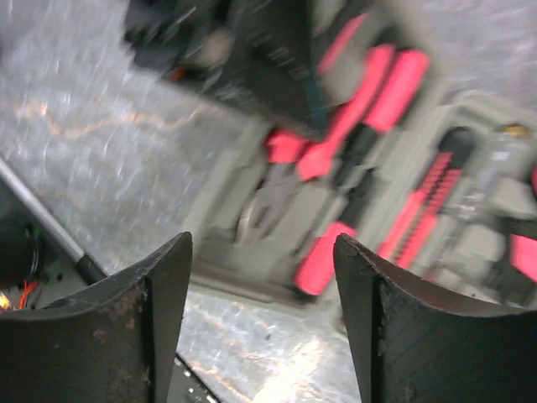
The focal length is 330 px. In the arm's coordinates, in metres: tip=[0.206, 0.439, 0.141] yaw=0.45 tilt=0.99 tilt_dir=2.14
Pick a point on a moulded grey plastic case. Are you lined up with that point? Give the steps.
Moulded grey plastic case: at (243, 264)
Spot straight below the gripper: (278, 239)
Offset right in the image ≈ -0.022 m
Offset up in the image ≈ -0.015 m
Image right, in the arm's axes = (cos(yaw), sin(yaw)) = (cos(0.45), sin(0.45)) = (0.900, 0.435)
Image up, in the arm's axes = (-sin(yaw), cos(yaw)) = (-0.435, 0.900)
Move = offset right × image right + offset up × image up = -0.022 × (0.900, 0.435) + (-0.015) × (-0.435, 0.900) = (-0.013, -0.023) m
New position = tip + move = (0.206, 0.439) + (-0.013, -0.023) = (0.193, 0.416) m
Length of the move = √((-0.013)² + (-0.023)²) = 0.026 m
Lined up (within 0.02 m)? 0.026 ≥ 0.02, so no
